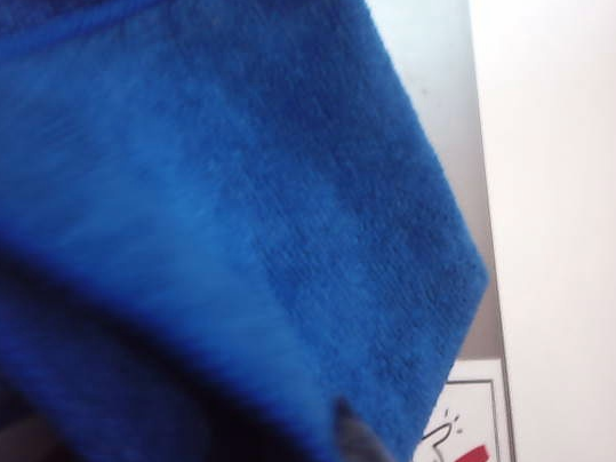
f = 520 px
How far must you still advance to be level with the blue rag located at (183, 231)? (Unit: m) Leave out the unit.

0.037

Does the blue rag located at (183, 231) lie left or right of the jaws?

left

